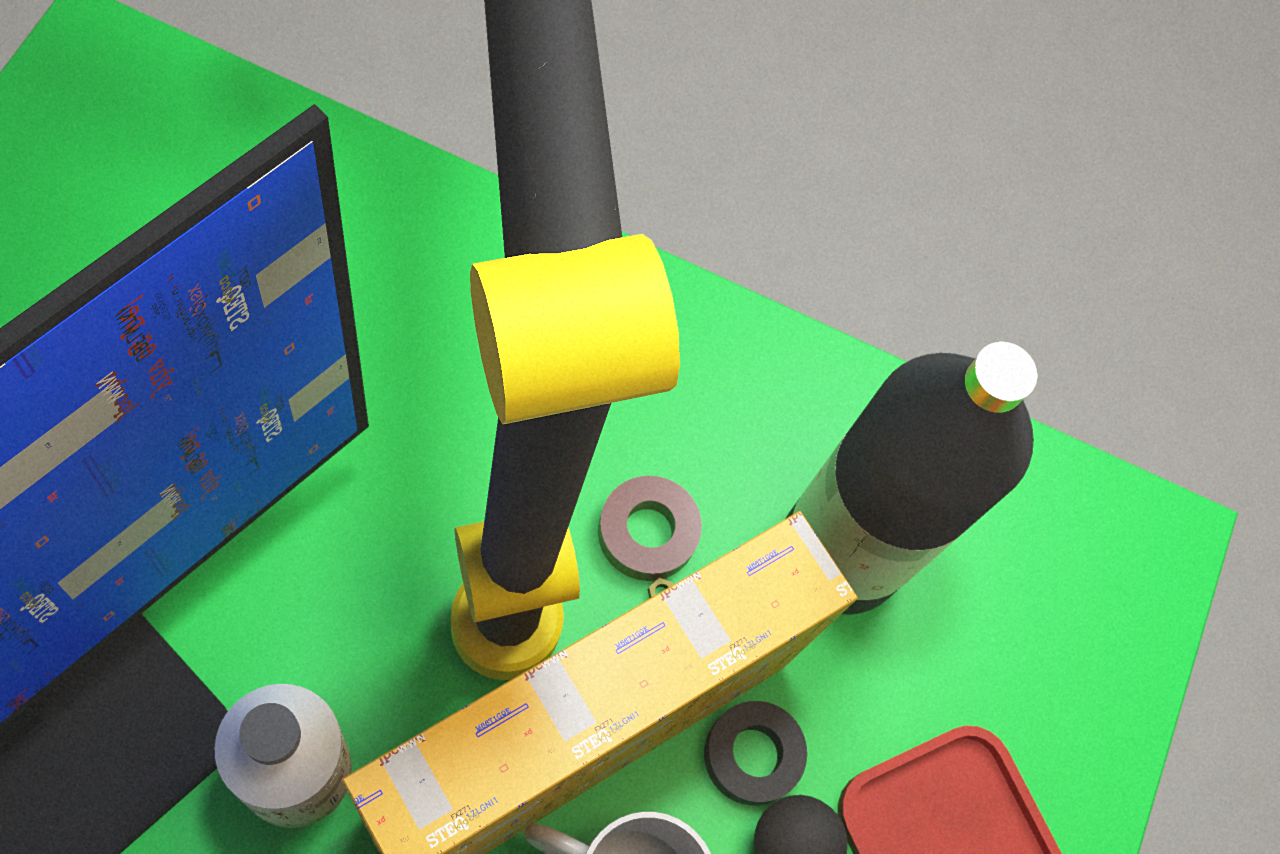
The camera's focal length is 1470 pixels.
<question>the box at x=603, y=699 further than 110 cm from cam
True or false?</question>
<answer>False.</answer>
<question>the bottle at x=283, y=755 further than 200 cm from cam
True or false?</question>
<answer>False.</answer>
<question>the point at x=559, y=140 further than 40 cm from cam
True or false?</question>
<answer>True.</answer>
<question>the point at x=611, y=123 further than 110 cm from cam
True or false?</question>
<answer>True.</answer>
